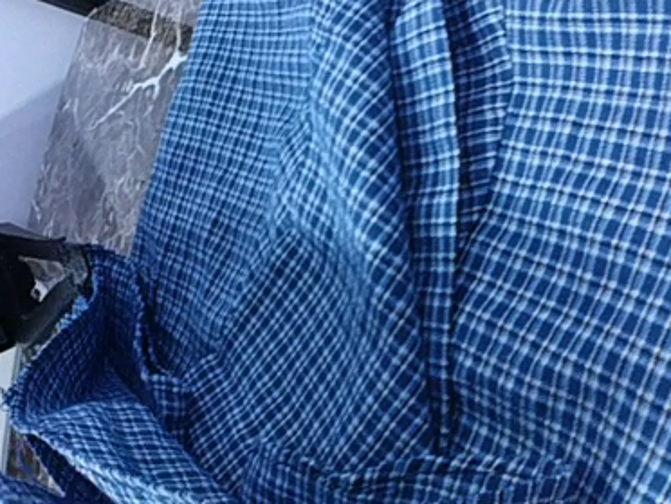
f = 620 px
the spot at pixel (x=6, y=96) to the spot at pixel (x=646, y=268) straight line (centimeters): 75
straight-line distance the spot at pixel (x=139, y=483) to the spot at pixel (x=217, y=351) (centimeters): 7
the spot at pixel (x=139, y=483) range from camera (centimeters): 18
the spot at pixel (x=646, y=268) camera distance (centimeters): 12
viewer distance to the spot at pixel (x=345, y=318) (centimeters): 19
